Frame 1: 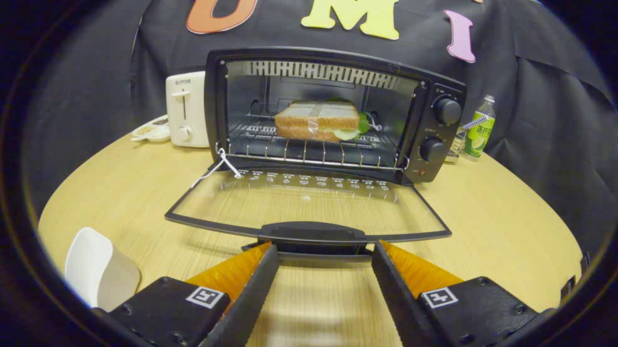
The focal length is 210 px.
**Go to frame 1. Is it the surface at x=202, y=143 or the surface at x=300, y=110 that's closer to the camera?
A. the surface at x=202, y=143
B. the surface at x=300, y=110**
B

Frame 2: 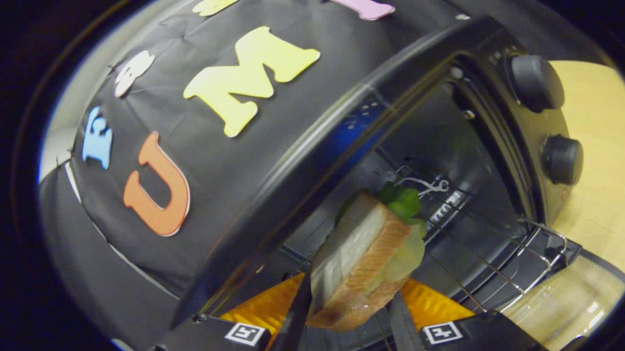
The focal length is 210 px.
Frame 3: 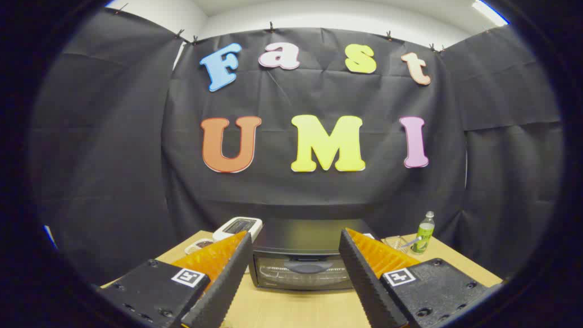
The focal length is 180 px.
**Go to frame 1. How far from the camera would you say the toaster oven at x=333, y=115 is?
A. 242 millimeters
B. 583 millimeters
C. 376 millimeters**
A

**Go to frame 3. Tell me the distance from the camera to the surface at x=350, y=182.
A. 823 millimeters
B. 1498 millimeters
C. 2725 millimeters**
A

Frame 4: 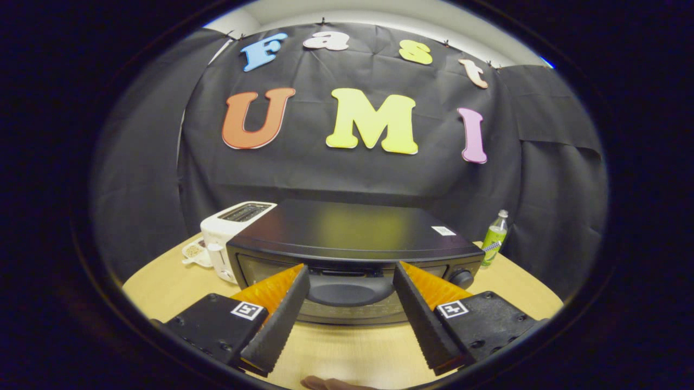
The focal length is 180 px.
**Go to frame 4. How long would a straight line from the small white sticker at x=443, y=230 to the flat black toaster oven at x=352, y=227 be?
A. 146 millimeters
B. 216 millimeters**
A

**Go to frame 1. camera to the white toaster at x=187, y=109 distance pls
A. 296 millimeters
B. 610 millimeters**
A

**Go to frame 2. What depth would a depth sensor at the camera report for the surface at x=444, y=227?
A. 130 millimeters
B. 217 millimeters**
B

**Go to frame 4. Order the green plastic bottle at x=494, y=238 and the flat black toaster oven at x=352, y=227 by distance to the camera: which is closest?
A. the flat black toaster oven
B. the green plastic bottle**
A

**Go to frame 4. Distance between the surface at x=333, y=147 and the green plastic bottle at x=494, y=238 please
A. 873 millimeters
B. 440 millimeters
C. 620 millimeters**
C

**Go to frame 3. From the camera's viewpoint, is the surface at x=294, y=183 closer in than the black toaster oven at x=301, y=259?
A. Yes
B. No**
B

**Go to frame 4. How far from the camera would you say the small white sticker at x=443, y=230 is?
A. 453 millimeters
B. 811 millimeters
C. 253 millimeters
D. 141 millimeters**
C

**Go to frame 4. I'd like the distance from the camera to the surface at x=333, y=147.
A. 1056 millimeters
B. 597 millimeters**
B

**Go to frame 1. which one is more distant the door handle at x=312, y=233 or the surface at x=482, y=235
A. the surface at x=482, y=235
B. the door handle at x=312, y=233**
A

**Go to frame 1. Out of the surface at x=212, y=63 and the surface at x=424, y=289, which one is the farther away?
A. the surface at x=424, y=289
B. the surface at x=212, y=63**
B

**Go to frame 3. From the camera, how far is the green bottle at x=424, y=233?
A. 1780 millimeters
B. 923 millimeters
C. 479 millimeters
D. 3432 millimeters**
C

